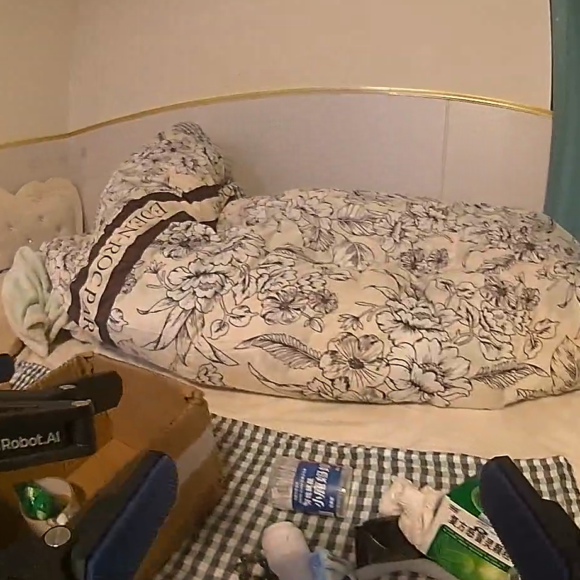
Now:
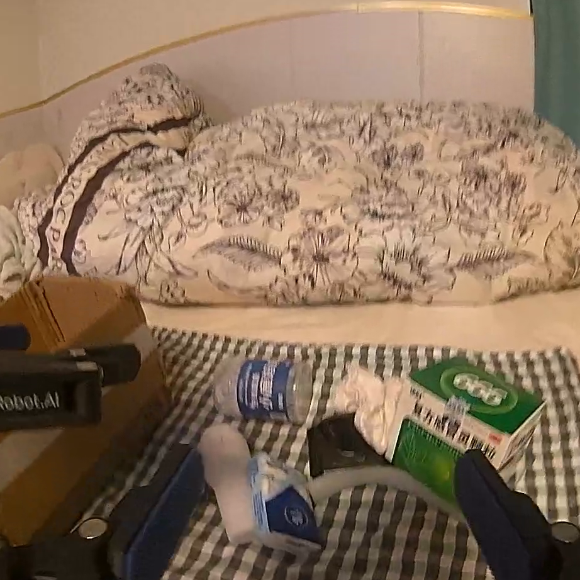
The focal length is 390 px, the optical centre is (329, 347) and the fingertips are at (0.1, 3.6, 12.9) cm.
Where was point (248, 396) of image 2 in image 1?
[302, 496]
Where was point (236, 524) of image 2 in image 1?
out of view
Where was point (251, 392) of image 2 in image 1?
[306, 493]
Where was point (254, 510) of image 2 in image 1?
out of view
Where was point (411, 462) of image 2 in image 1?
[443, 557]
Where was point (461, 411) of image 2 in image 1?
[488, 524]
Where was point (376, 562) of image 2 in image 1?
out of view
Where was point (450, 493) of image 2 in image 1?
out of view
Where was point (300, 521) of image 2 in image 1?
out of view
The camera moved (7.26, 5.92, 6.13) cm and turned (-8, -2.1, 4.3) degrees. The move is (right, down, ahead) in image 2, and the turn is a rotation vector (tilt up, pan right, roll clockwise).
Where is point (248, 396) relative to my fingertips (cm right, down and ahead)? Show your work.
In image 1: (302, 496)
Lens distortion: small
Corrected for the turn = (302, 496) rotated by (8, 2.1, -4.3) degrees = (326, 437)
Parallax in x = 326 - 248 = 78 px
Pixels from centre = 326 - 329 = -3 px
Depth = (focal length · move right - pixels from centre · move ahead) / parallax = (390 · 7.26 - (-3) · 6.13) / 78 = (2831.4 - (-18.39)) / 78 = 2849.79 / 78 = 36.5 cm
Right of the camera ≈ -7.8 cm
Down from the camera ≈ 4.7 cm
From the fingertips = (right, down, depth) - fingertips = (-7.8, 4.7, 36.5) - (0.1, 3.6, 12.9) = (-7.9, 1.1, 23.6) cm
Between the fingers? no
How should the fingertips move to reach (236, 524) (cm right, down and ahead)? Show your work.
In image 1: out of view, so can't triangulate
Depth by eye ≈ 26.7 cm
Right of the camera ≈ -7.1 cm
Down from the camera ≈ 13.4 cm
From the fingertips = (right, down, depth) - fingertips = (-7.1, 13.4, 26.7) - (0.1, 3.6, 12.9) = (-7.2, 9.8, 13.8) cm
Between the fingers? no
